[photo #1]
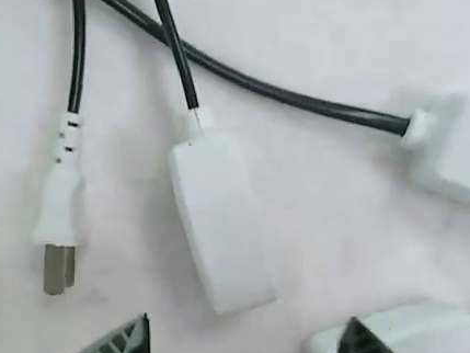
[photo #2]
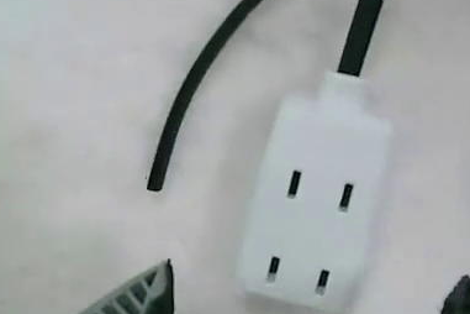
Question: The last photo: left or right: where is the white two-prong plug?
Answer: right

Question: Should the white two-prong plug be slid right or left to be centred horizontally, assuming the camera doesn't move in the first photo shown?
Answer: right

